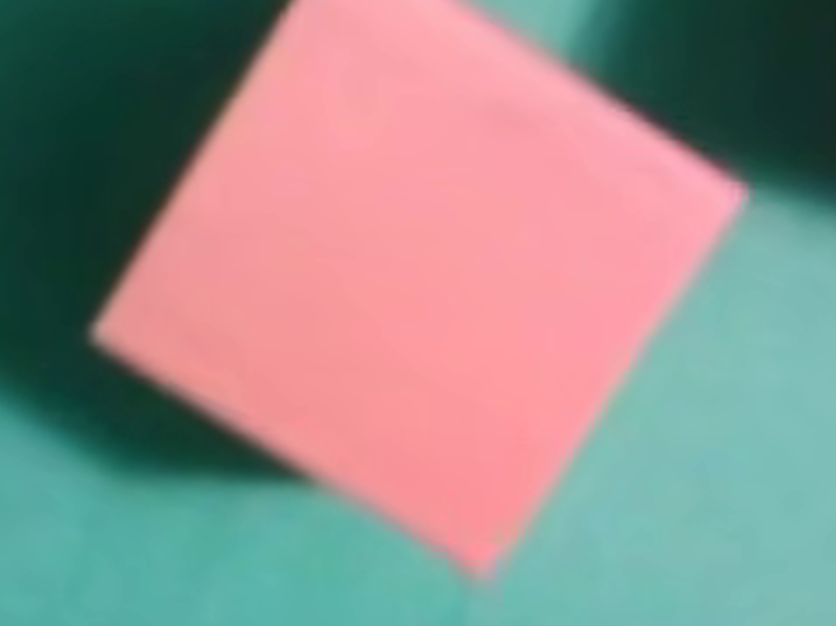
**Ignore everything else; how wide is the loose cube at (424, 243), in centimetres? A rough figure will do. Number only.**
3

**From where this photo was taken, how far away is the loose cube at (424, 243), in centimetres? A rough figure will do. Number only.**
11

